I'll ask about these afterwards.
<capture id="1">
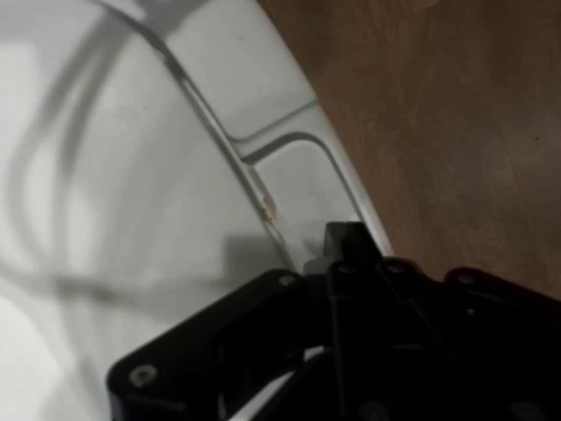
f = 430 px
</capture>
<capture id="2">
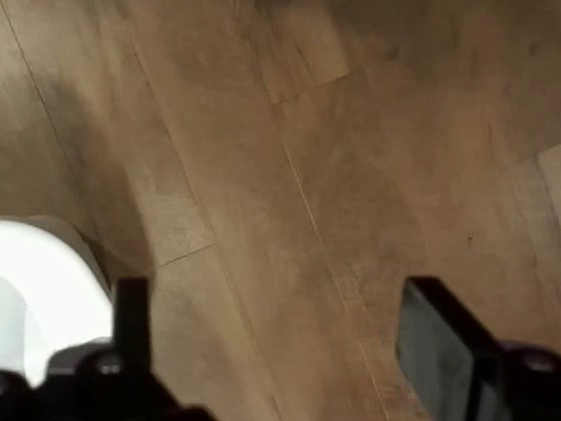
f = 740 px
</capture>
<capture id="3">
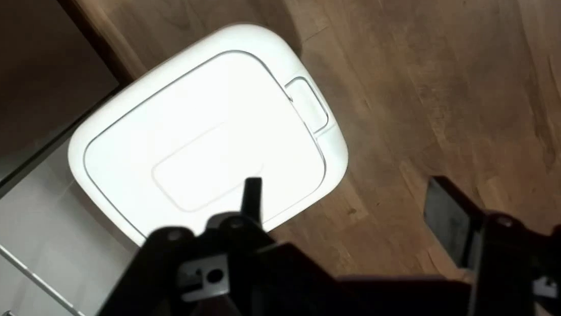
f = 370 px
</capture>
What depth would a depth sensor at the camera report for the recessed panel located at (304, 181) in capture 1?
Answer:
Around 0.184 m.
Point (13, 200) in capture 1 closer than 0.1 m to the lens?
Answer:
no
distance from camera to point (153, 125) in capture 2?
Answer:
It's 1.124 m away.
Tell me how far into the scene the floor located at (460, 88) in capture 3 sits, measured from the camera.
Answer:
Somewhere near 1.216 m.
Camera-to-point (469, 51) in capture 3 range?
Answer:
Roughly 1.170 m from the viewpoint.
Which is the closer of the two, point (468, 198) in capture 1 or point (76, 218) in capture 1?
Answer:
Point (76, 218) in capture 1.
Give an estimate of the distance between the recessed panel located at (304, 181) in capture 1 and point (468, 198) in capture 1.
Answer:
About 0.759 m.
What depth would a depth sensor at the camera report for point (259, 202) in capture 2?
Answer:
Roughly 1.168 m from the viewpoint.
